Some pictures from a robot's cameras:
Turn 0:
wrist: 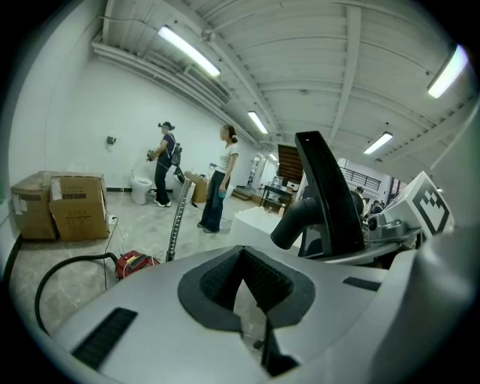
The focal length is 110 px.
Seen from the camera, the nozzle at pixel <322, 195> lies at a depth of 122 millimetres.
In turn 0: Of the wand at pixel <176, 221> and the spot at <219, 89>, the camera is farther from the spot at <219, 89>.
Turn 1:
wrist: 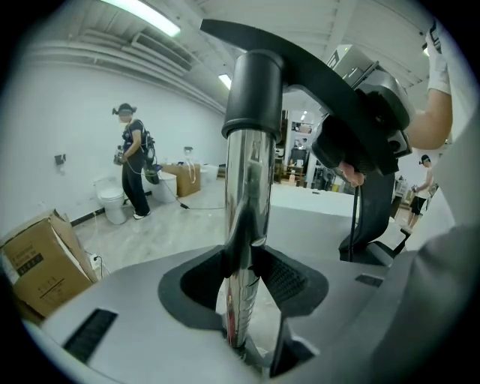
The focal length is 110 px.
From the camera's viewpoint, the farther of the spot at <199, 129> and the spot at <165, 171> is the spot at <199, 129>.
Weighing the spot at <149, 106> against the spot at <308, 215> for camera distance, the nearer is the spot at <308, 215>.
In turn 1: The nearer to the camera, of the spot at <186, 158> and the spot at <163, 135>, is the spot at <163, 135>.
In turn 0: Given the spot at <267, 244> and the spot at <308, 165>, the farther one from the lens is the spot at <267, 244>.
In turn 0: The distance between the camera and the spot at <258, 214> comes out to 1447 millimetres.
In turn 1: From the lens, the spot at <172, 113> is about 2178 millimetres away.
